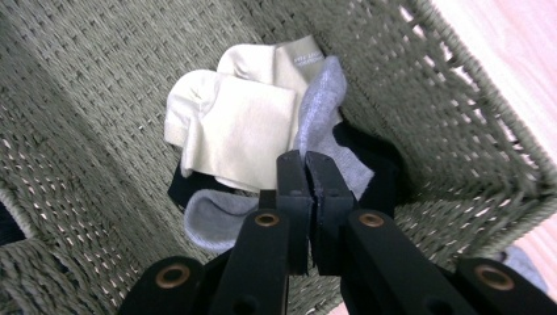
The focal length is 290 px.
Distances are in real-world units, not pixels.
The distance from pixel (430, 137) to pixel (467, 250) is 8.3 cm.
The image puts pixel (505, 219) at a depth of 14.4 cm.
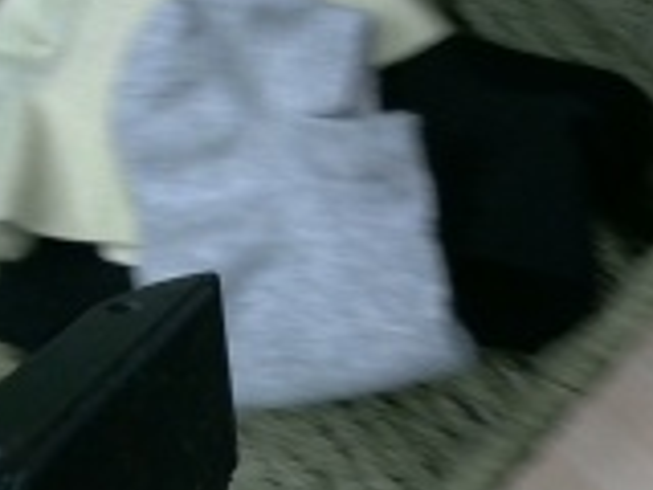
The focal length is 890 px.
The distance from pixel (553, 247) to pixel (577, 51) is 7.5 cm.
The image puts pixel (275, 487) at a depth of 26.4 cm.
